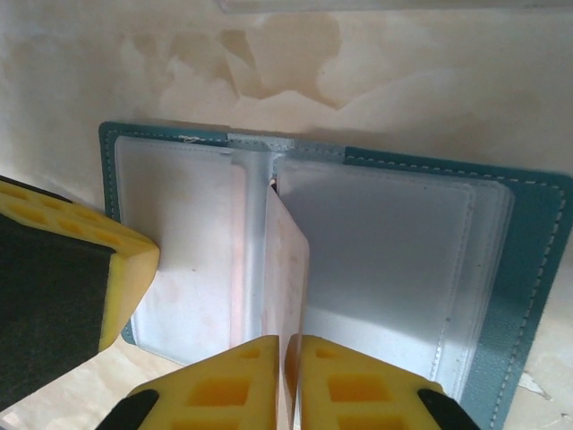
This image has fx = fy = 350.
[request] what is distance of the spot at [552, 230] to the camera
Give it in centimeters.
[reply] 9.4 cm.
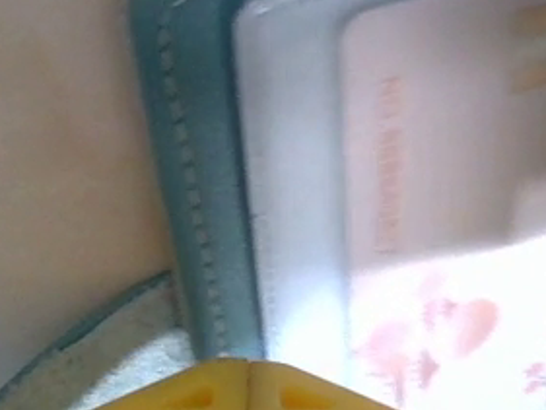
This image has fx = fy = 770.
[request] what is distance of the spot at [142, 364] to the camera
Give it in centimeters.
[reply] 10.0 cm.
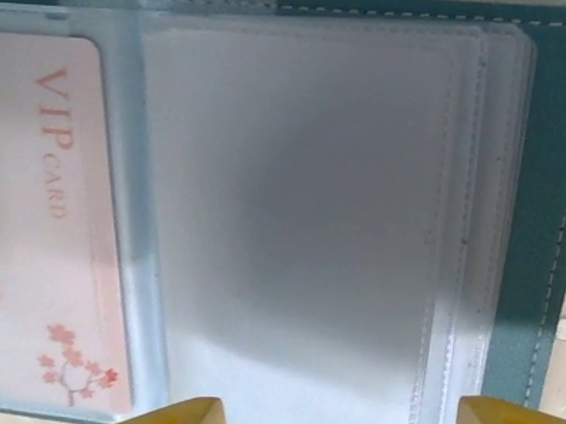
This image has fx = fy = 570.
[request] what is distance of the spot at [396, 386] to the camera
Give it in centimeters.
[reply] 11.2 cm.
